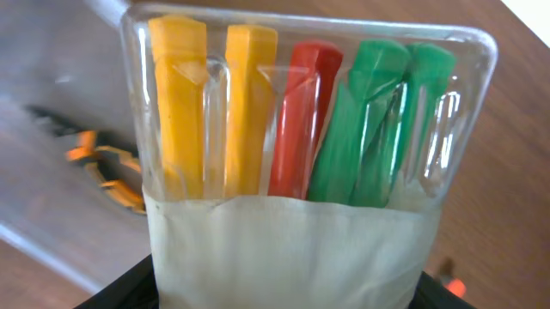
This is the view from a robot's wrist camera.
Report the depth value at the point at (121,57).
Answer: Around 29.2 centimeters.
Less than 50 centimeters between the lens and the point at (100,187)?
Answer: Yes
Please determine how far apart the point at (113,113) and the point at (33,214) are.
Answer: About 13.8 centimeters, straight-line.
